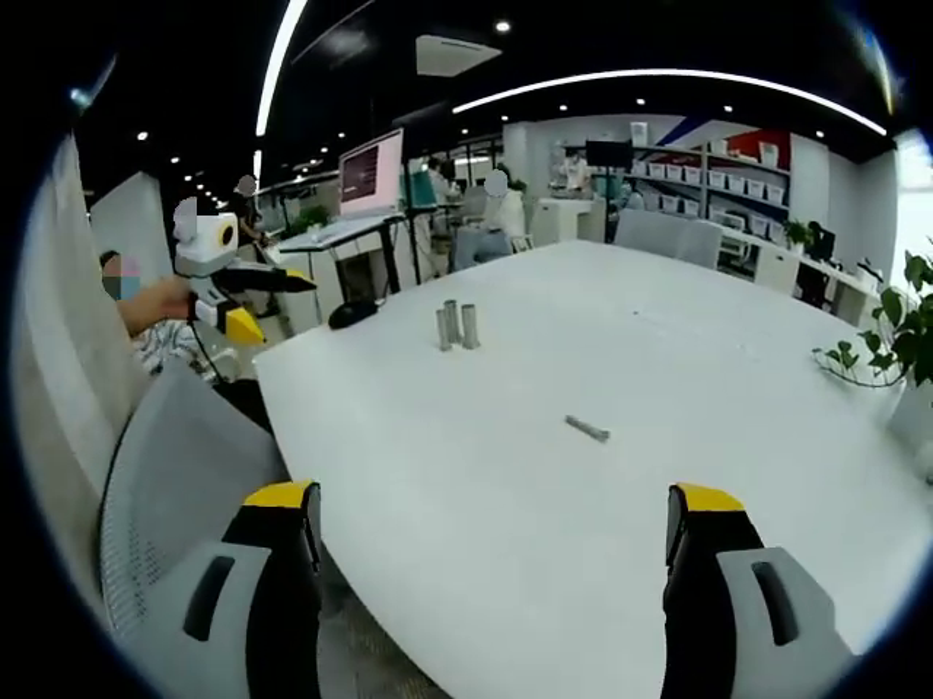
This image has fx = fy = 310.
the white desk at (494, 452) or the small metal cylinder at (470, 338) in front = white desk
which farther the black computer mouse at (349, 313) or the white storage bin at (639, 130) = white storage bin
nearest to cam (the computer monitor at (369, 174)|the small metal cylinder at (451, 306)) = small metal cylinder
